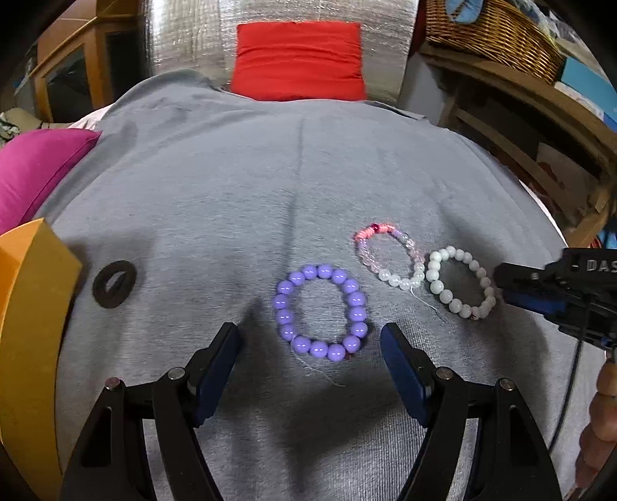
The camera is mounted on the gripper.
Operator: Does the red cushion at [299, 62] fall at a range of less than 30 centimeters from the camera? Answer yes or no.
Robot: no
Operator: Please report the distance between the lens and the grey cloth at [216, 200]. (Unit: centimeters) Leave out the unit.
Robot: 18.8
Operator: What is the depth value of pixel [499, 257]? (Unit: centimeters) Leave out the unit.
Robot: 17.3
Operator: Nearer to camera: pixel [168, 155], or pixel [258, 316]?
Robot: pixel [258, 316]
Operator: how far away is pixel [229, 192] from the camera in this shot
(Unit: centimeters) Leave out the unit.
Robot: 19.5
